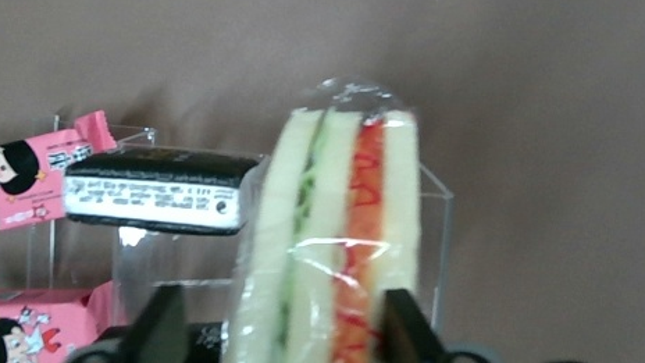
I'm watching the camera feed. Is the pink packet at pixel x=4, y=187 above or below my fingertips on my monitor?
above

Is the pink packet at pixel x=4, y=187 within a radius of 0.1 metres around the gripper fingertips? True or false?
false

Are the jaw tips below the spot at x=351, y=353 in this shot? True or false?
false

